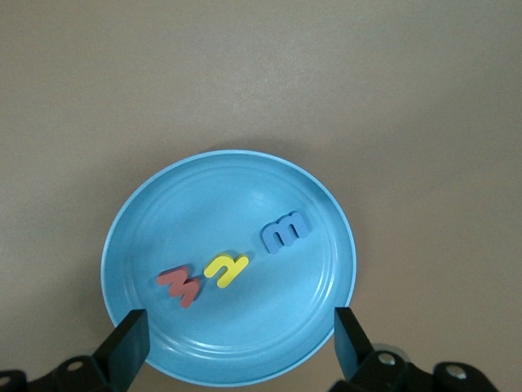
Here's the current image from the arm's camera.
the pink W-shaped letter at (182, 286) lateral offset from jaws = Left: 53 millimeters.
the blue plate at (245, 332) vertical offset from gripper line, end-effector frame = Down: 71 millimeters.
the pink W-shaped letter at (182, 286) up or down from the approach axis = Down.
